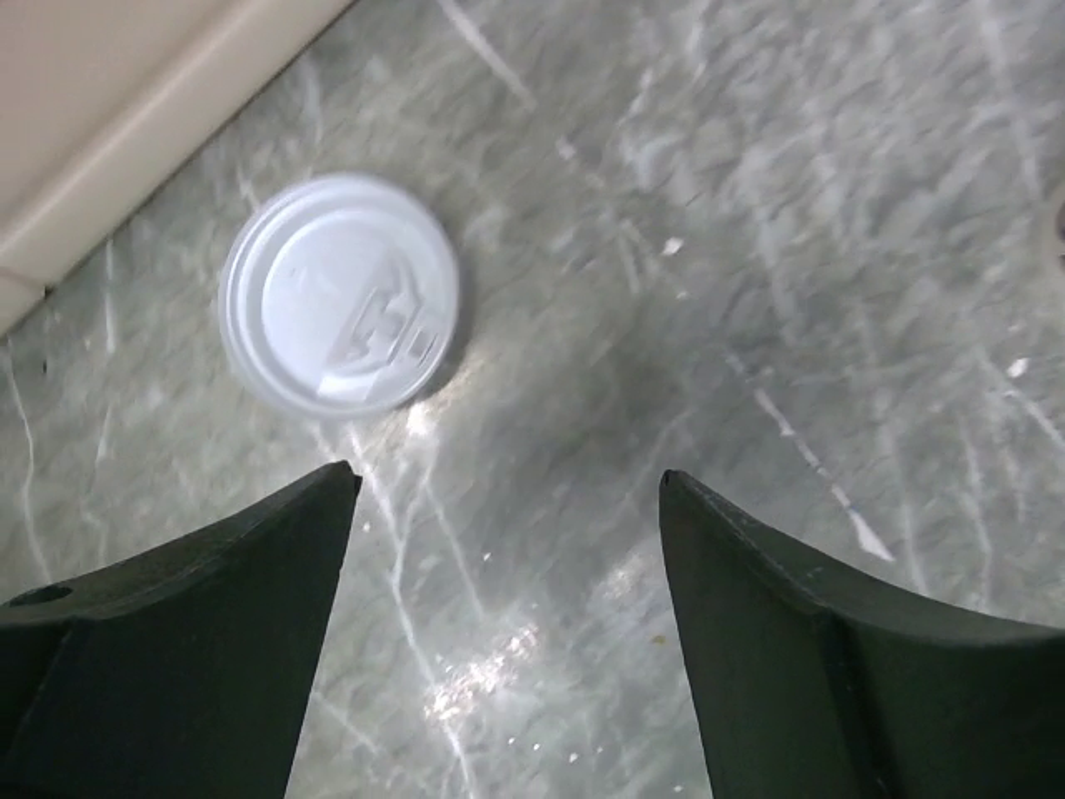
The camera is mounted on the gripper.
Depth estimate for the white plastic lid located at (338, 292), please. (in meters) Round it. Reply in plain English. The distance from the camera to the white plastic lid located at (338, 292) is 0.26 m.
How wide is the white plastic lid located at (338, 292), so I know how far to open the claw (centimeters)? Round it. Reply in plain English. To fit around the white plastic lid located at (338, 292), the fingers should spread 9 cm.
